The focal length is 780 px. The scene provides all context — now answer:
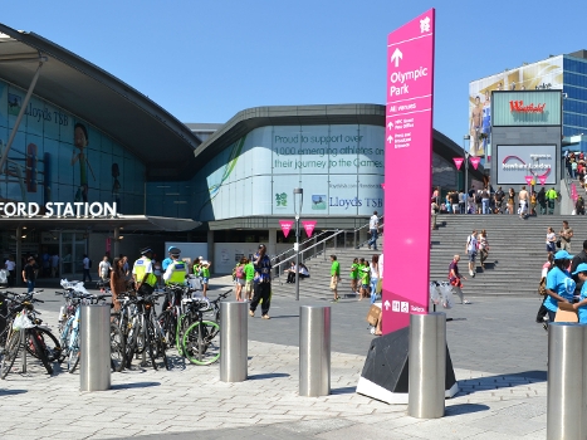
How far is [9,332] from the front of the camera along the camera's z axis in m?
10.7

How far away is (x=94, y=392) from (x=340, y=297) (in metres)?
18.0

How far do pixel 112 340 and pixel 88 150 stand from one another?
39.1m

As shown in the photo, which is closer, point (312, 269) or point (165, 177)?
point (312, 269)

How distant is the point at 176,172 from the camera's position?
180 ft

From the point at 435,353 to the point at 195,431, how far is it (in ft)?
8.04

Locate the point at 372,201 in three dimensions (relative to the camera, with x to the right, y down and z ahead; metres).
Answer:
(4.16, -0.96, 40.81)

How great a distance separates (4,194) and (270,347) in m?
31.5

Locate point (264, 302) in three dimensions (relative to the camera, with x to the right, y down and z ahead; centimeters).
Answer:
(-68, 193, 1834)

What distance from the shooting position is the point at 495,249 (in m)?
30.4

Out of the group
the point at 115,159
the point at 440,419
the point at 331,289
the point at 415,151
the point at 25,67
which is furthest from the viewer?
the point at 115,159

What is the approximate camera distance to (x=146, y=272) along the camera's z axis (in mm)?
13654

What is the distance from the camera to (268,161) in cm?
4205

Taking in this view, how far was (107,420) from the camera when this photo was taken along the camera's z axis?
308 inches

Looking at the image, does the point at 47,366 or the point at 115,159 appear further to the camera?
the point at 115,159

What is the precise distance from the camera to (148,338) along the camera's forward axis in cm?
1098

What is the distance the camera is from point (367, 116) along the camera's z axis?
1574 inches

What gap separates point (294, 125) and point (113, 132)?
14.4 metres

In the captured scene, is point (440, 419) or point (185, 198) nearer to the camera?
point (440, 419)

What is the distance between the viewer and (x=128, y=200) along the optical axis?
53077 millimetres

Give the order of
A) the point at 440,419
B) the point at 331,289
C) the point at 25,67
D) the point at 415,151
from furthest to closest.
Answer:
the point at 25,67 > the point at 331,289 > the point at 415,151 > the point at 440,419

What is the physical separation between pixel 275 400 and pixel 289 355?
3674 millimetres

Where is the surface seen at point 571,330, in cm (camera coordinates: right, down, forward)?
(236, 94, 657)
